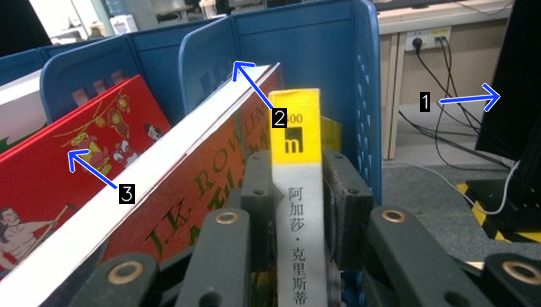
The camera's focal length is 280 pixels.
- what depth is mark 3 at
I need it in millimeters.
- 136 millimetres
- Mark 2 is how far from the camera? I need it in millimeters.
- 193 millimetres
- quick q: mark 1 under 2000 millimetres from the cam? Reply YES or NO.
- YES
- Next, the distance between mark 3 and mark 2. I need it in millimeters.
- 114 millimetres
